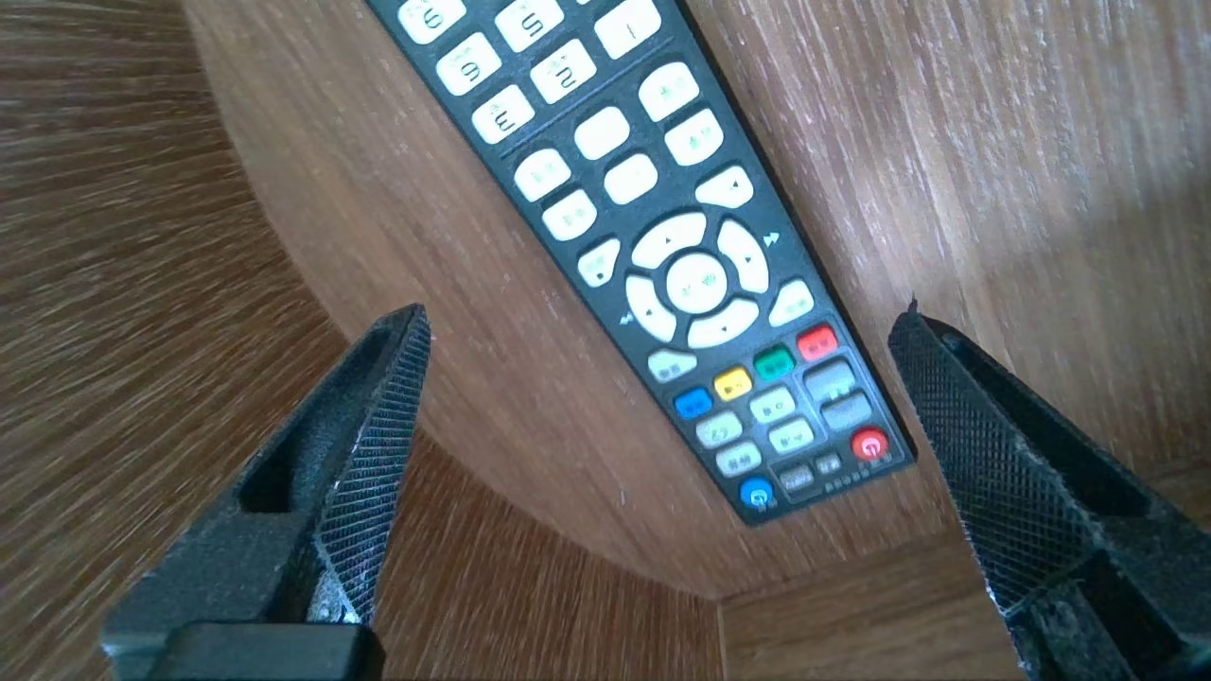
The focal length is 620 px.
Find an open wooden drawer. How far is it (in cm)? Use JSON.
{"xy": [426, 236], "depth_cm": 15.2}
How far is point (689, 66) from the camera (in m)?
0.115
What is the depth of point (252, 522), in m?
0.067
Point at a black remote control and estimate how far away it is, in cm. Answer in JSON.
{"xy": [662, 236], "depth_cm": 13.1}
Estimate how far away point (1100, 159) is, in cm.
13.1
